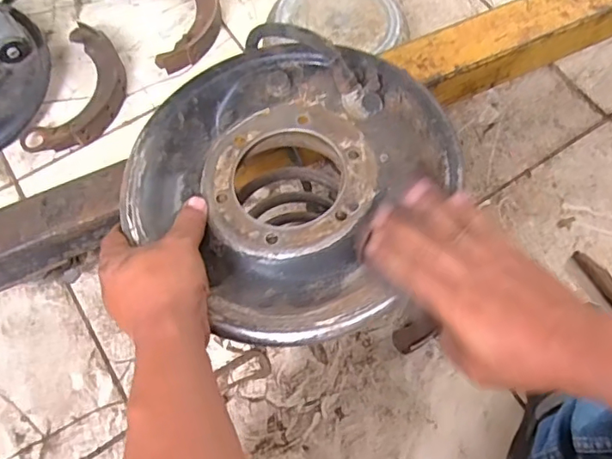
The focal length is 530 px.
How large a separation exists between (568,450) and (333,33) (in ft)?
1.855

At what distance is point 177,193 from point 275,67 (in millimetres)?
145

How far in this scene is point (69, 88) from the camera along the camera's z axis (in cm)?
83.5

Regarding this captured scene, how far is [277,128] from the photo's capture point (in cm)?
45.5

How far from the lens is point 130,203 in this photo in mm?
429

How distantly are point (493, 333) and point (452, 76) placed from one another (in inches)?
15.87

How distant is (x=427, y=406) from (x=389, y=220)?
0.362 metres

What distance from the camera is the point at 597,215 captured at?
760 millimetres

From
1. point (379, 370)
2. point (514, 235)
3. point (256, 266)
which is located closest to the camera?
point (256, 266)

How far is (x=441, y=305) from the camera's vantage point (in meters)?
0.357

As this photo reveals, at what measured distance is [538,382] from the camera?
1.095 feet

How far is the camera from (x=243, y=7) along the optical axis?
0.896 meters

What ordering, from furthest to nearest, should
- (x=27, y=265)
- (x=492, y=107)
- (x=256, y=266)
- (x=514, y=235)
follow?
1. (x=492, y=107)
2. (x=514, y=235)
3. (x=27, y=265)
4. (x=256, y=266)

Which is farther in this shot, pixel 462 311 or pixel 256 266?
pixel 256 266

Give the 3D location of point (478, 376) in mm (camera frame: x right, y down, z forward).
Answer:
(114, 97, 353)

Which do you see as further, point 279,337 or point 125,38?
point 125,38

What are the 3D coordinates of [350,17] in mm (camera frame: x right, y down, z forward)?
(61, -291, 734)

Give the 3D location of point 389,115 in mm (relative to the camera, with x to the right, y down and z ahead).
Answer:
(70, -96, 448)

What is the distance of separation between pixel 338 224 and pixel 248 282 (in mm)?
82

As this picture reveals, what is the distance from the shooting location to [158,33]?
2.892ft

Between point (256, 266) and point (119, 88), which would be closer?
point (256, 266)

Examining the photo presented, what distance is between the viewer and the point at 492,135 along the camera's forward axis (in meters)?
0.808

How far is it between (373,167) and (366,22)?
38.1 cm
